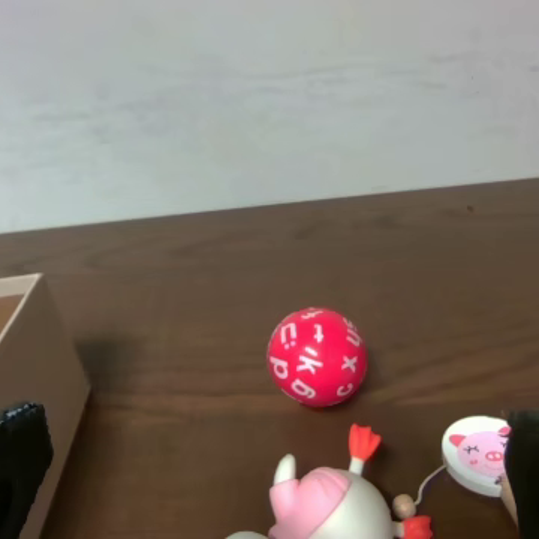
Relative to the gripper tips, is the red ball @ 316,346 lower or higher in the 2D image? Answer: higher
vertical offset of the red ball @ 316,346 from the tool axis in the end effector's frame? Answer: down by 8.9 cm
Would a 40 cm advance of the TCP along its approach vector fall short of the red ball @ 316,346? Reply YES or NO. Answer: NO
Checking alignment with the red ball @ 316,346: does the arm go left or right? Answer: right
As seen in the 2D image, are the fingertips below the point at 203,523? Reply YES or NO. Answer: NO
